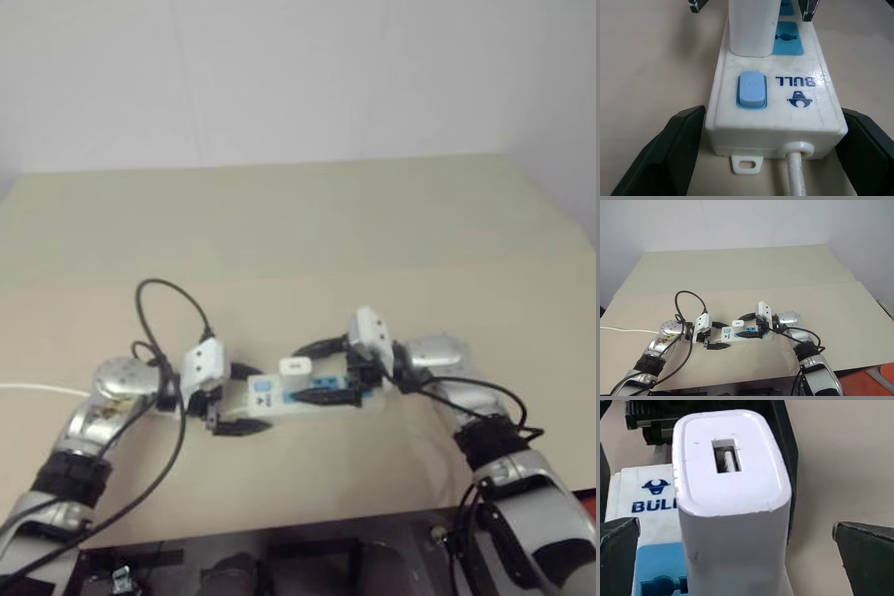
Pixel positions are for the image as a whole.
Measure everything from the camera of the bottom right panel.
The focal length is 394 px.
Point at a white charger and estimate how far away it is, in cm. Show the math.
Position in the image: (732, 525)
Endpoints: (682, 531), (789, 520)
Size in pixels = √((789 − 682)² + (531 − 520)²) = 108 px
True size ≈ 2.3 cm
Distance from the camera = focal length × true size ÷ size in pixels = 394 × 2.3 ÷ 108 = 8.4 cm
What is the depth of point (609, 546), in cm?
8.2
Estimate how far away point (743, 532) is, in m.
0.084
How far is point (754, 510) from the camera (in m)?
0.082
